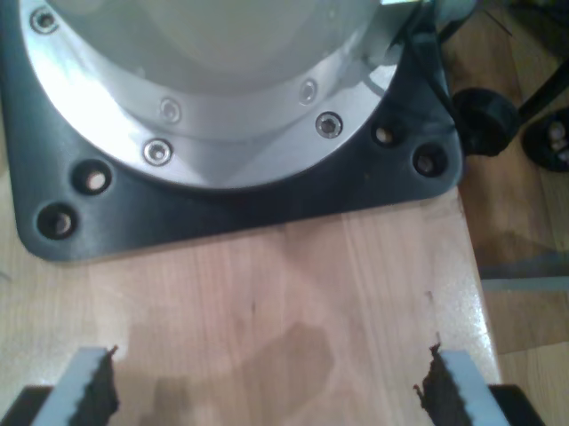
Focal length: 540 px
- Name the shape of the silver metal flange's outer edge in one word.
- Round
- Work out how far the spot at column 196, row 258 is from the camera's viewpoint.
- 17.8 cm
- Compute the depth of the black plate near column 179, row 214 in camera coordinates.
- 17.3 cm
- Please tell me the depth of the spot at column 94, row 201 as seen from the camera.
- 17.2 cm
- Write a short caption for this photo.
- Metal base mounted on a wooden table
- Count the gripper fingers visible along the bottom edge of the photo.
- There are two gripper fingers visible.
